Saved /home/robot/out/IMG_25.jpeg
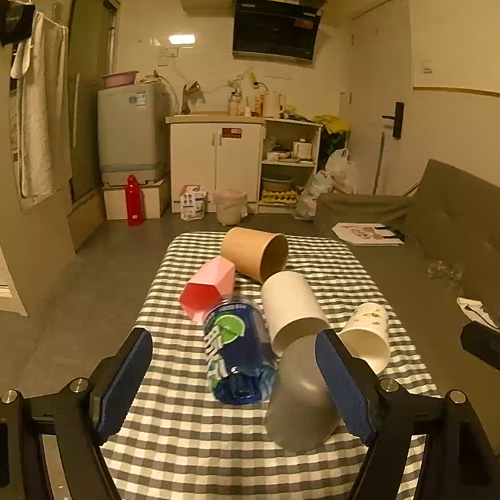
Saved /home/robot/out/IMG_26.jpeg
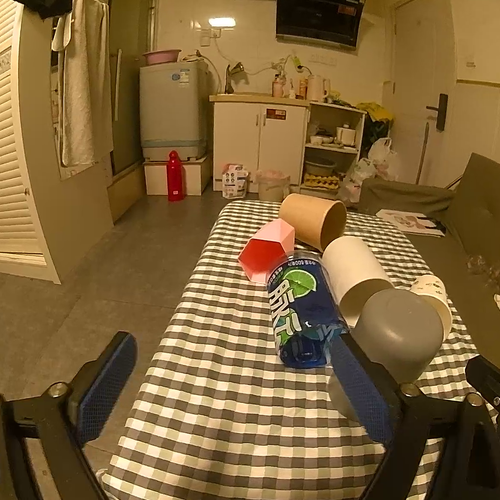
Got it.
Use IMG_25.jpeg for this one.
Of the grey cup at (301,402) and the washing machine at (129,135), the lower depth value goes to the grey cup.
